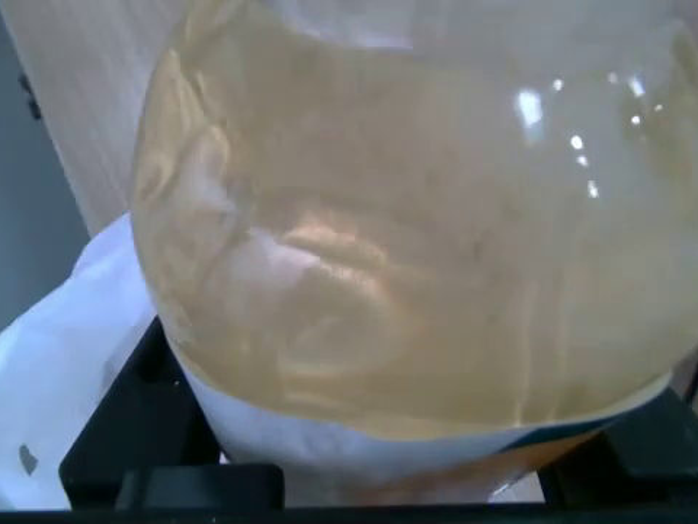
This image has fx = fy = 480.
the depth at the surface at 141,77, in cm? 34.1cm.
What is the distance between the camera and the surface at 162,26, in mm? 364mm.
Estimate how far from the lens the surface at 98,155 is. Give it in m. 0.312m.
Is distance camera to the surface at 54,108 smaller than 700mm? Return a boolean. True
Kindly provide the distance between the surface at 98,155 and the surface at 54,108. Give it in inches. 2.1in.
